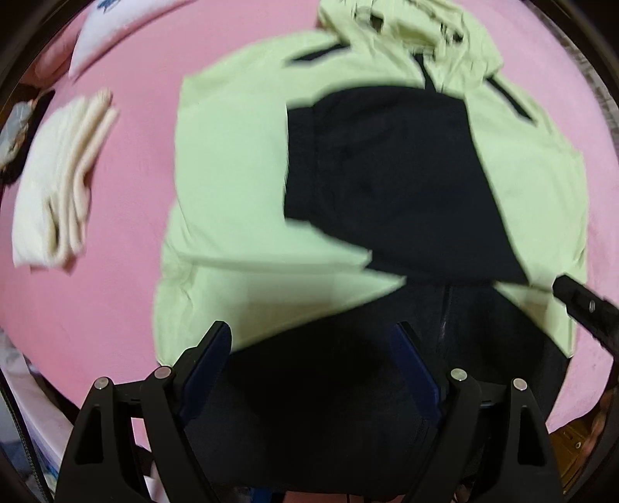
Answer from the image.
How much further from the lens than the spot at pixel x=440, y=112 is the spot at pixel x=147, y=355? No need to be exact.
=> About 1 in.
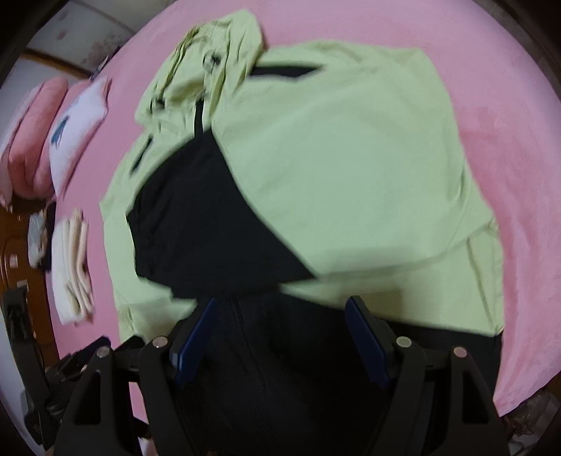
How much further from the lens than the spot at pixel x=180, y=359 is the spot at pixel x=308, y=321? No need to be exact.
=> About 5 in.
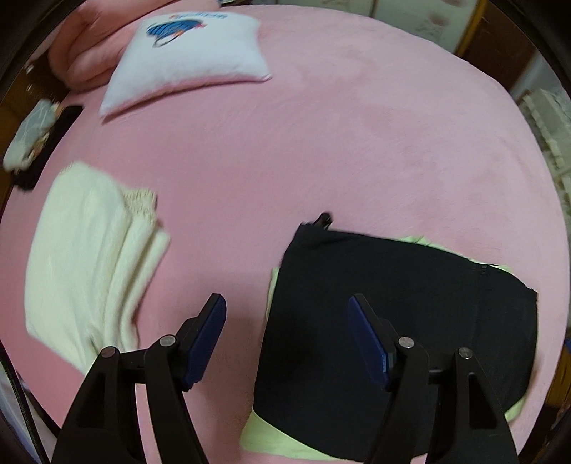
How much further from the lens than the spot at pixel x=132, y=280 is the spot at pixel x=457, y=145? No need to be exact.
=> About 4 in.
